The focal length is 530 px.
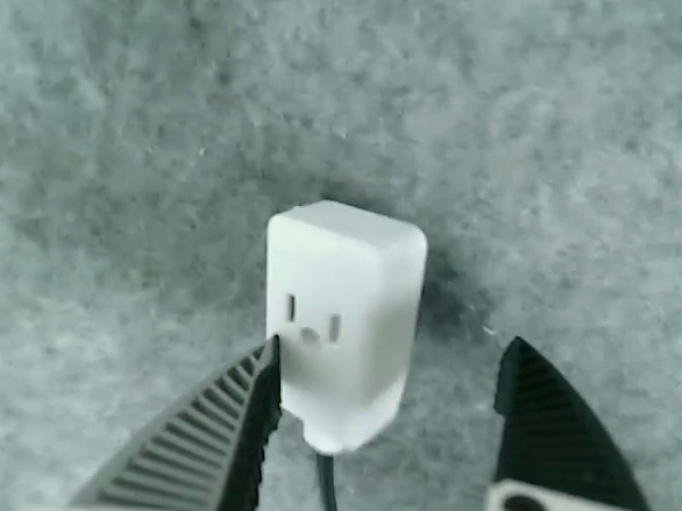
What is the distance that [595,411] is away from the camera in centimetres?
12.8

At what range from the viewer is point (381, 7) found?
0.103m

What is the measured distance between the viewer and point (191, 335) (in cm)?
12.9

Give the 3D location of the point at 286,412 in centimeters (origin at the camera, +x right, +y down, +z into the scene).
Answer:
(-1.4, 4.0, 13.4)

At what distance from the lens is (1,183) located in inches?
4.64

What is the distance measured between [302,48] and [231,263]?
0.163ft

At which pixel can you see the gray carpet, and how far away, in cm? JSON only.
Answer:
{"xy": [106, 122], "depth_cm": 11.3}

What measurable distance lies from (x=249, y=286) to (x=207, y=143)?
34 mm

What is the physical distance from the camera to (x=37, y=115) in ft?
0.370

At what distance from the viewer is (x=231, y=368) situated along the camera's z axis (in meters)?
0.103

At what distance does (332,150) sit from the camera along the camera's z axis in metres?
0.113

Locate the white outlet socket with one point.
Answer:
[346,314]

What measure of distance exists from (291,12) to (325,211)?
0.130 feet

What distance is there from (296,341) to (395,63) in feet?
0.195

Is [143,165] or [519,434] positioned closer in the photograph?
[519,434]

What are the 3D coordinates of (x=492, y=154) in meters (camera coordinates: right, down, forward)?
(0.032, -0.021, 0.111)

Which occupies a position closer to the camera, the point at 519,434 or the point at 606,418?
the point at 519,434

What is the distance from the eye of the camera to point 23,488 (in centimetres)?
14.9
